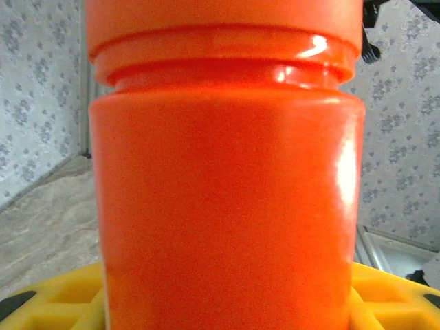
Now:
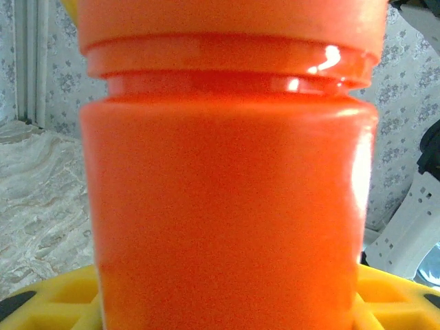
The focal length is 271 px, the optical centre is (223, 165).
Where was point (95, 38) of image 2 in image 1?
moved
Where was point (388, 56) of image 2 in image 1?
[426, 67]
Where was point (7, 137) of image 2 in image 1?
[73, 171]
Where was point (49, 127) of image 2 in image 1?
hidden
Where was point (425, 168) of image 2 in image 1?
out of view
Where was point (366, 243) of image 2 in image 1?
[424, 265]
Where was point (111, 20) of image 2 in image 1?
moved
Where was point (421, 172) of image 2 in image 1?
out of view
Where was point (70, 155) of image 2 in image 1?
hidden
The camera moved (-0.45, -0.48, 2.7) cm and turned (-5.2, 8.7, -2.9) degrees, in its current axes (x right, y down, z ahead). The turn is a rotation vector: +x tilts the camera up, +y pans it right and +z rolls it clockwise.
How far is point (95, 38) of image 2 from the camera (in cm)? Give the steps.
Same point in image 1: it moved, so can't triangulate
Depth ≈ 4.7 cm
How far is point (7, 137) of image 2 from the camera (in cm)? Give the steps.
Same point in image 1: (73, 171)
Lens distortion: small
Without the rotation = (73, 171) rotated by (5.2, -8.7, 2.9) degrees = (14, 136)
Shift in x = 14 - 7 = 7 px, too small to triangulate
Depth ≈ 54.5 cm
